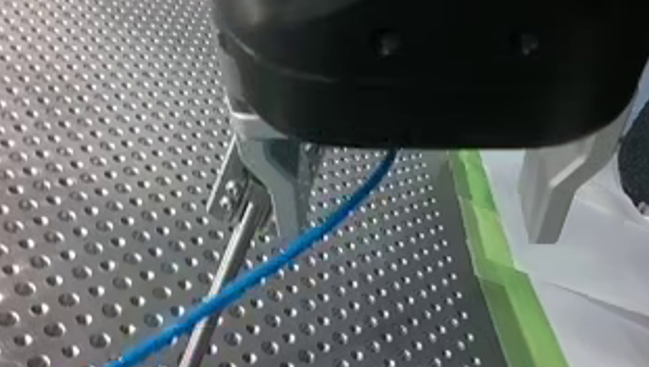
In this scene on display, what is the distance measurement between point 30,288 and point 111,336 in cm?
4.7

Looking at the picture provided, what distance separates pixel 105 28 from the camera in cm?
57.4

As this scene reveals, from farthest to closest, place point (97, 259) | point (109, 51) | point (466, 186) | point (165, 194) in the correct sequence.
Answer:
1. point (466, 186)
2. point (109, 51)
3. point (165, 194)
4. point (97, 259)

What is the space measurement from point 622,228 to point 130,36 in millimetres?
555

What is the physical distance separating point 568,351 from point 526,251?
0.116 metres

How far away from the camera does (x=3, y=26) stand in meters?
0.508

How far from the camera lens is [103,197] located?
384 millimetres

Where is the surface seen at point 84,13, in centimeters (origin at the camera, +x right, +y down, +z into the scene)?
(-21.1, -15.0, 58.2)

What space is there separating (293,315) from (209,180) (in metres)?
0.125

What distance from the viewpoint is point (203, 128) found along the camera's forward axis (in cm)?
49.2

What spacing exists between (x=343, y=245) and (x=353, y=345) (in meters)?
0.091

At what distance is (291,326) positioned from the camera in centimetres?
35.2

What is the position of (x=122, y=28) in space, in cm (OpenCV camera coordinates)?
(-18.0, -13.9, 58.6)

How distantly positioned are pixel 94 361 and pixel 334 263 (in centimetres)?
16.6

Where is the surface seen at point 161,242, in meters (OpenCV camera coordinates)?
(-0.093, 0.034, 0.370)

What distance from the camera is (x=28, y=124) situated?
1.369ft

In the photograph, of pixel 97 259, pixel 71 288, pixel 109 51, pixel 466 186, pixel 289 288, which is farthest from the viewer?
pixel 466 186

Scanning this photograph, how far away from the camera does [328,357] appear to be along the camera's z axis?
1.121ft

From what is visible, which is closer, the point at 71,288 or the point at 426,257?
the point at 71,288

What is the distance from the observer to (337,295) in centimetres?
39.3

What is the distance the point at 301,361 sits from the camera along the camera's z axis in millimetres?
332

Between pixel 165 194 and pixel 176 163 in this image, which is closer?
pixel 165 194
